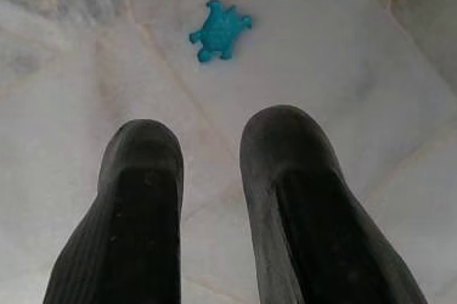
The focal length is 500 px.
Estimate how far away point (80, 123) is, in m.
0.679
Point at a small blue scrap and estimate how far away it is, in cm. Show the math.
Location: (224, 24)
Endpoints: (199, 61), (234, 6)
Apparent size = √((234 − 199)² + (61 − 6)²) = 65 px
Physical size ≈ 8.9 cm
Depth = focal length × physical size / apparent size = 500 × 8.9 / 65 = 68.5 cm
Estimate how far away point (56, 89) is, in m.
0.694
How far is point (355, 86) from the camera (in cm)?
62.6
